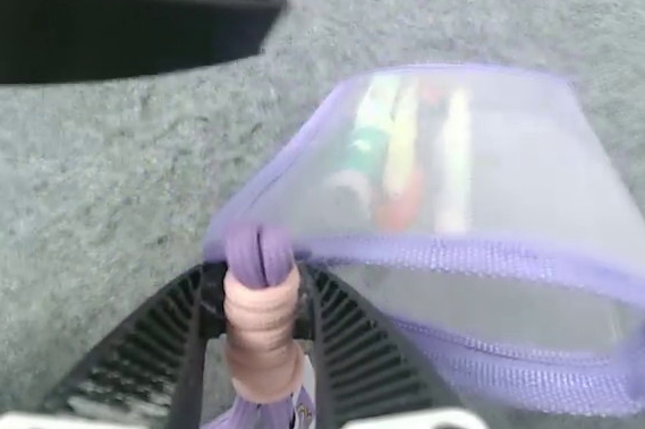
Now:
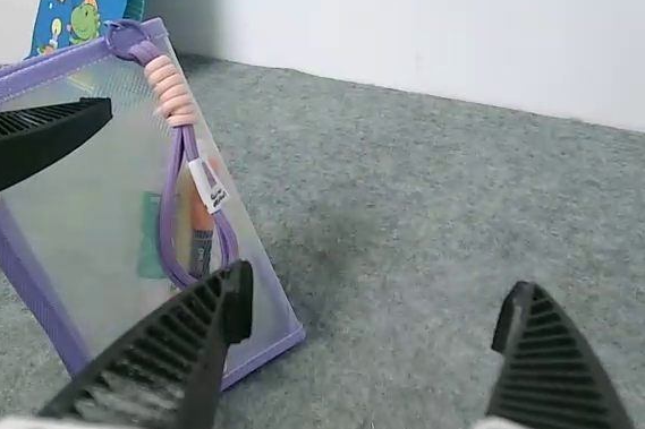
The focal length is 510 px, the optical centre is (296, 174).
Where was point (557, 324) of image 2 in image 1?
on the gripper
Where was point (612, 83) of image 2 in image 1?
out of view
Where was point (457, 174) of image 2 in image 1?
[600, 47]
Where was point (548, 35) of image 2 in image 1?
out of view
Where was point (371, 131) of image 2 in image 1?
out of view
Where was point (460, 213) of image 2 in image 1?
[601, 101]
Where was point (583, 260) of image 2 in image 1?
out of view
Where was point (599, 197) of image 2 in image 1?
out of view
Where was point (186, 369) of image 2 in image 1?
on the gripper
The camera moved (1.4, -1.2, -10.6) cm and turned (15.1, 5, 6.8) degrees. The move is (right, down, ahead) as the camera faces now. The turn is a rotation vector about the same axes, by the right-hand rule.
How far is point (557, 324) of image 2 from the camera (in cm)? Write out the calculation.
Same point in image 1: it moves with the camera, so can't triangulate
Depth ≈ 9.9 cm
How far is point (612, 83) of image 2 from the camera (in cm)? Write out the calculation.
Same point in image 1: out of view, so can't triangulate
Depth ≈ 48.4 cm
